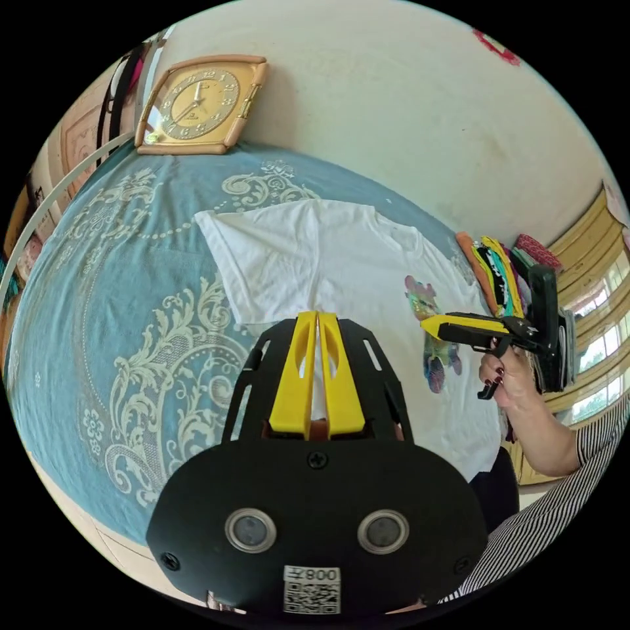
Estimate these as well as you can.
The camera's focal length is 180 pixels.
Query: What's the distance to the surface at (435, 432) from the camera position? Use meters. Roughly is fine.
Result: 0.29 m.
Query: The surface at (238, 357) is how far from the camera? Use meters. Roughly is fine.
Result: 0.23 m.
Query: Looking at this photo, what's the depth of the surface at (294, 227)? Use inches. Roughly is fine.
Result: 14 in.
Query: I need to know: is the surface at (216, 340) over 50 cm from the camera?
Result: No.
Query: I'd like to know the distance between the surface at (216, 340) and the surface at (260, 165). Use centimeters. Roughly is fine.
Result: 54 cm.
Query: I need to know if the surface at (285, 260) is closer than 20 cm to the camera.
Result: No.
